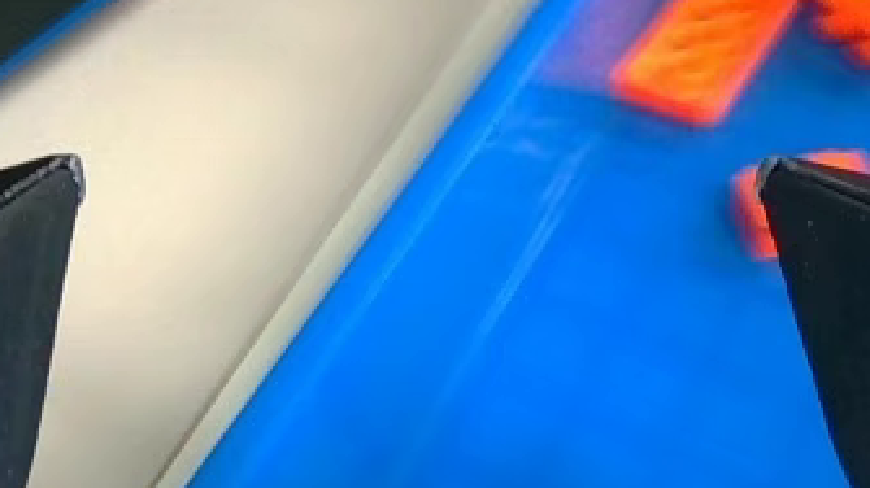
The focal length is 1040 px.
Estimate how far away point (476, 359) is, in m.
0.254
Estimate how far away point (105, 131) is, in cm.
35.1
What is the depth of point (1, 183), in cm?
8.7
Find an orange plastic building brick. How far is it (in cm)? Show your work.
Position in the image: (718, 27)
Opposite edges: (662, 10), (752, 72)
Apparent size = √((752 - 662)² + (72 - 10)²) = 109 px
True size ≈ 3.2 cm
Distance = focal length · true size / apparent size = 1040 · 3.2 / 109 = 30.5 cm
